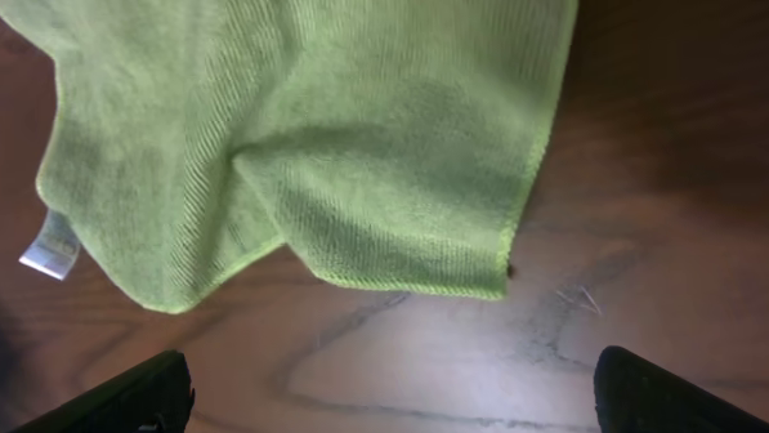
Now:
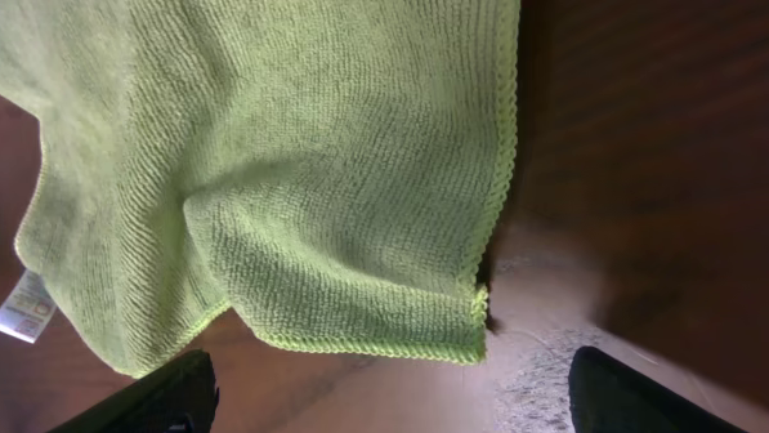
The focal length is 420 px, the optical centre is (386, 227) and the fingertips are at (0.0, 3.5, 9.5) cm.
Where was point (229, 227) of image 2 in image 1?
[294, 183]
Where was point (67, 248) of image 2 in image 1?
[94, 191]
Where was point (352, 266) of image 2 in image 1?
[410, 222]
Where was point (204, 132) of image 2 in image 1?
[263, 96]
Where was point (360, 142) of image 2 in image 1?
[418, 121]
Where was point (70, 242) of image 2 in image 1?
[96, 186]
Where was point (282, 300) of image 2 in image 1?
[341, 247]
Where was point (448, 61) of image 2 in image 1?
[504, 66]
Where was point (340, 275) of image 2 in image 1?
[391, 228]
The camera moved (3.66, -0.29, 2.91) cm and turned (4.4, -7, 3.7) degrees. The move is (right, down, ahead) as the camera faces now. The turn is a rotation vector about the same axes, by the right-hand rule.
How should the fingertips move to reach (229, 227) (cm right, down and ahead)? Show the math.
Match in image 1: (294, 183)
Lens distortion: small
Without the rotation = (294, 183) rotated by (-4.4, 7, -3.7) degrees = (345, 220)
Shift in x = 345 - 229 = 116 px
Pixels from centre = 345 - 386 = -41 px
Depth = (focal length * move right - pixels from centre * move ahead) / shift = (420 * 3.66 - (-41) * 2.91) / 116 = (1537.2 - (-119.31)) / 116 = 1656.51 / 116 = 14.3 cm
Right of the camera = (x - centre x) * depth / focal length = (229 - 386) * 14.3 / 420 = -5.3 cm
Down from the camera = (y - centre y) * depth / focal length = (227 - 227) * 14.3 / 420 = 0.0 cm
Offset = (right, down, depth) - fingertips = (-5.3, 0.0, 14.3) - (0.0, 3.5, 9.5) = (-5.3, -3.5, 4.8) cm
Would closing now pinch that exact spot? no
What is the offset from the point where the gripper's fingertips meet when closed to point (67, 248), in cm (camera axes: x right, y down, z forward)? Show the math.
Match in image 1: (94, 191)
Lens distortion: small
Without the rotation = (94, 191) rotated by (-4.4, 7, -3.7) degrees = (164, 241)
Shift in x = 164 - 67 = 97 px
Pixels from centre = 164 - 386 = -222 px
Depth = (focal length * move right - pixels from centre * move ahead) / shift = (420 * 3.66 - (-222) * 2.91) / 97 = (1537.2 - (-646.02)) / 97 = 2183.22 / 97 = 22.5 cm
Right of the camera: about -17.3 cm
Down from the camera: about 1.1 cm
Offset = (right, down, depth) - fingertips = (-17.3, 1.1, 22.5) - (0.0, 3.5, 9.5) = (-17.3, -2.4, 13.0) cm
Would closing now pinch that exact spot? no
